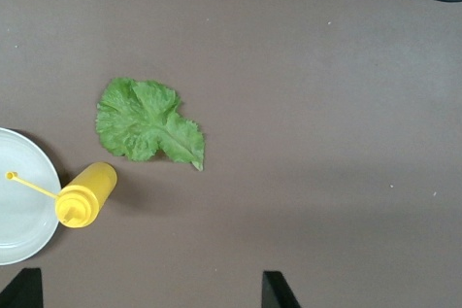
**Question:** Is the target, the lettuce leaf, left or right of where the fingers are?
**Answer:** left

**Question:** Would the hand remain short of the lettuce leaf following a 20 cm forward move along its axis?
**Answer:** Yes

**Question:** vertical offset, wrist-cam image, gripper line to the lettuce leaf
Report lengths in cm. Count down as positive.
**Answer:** -4.6

